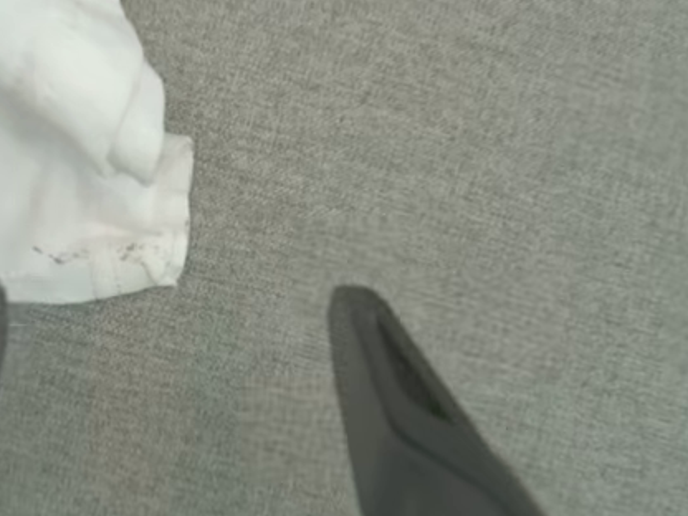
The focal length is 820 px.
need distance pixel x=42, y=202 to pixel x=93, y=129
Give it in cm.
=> Looks like 4 cm.
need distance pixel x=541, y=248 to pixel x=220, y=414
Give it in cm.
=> Looks like 8 cm.
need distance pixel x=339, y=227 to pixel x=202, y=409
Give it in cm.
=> Looks like 5 cm.
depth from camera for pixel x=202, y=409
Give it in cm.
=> It's about 18 cm away.
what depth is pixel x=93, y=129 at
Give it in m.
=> It's 0.12 m away.
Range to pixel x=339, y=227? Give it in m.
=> It's about 0.18 m away.
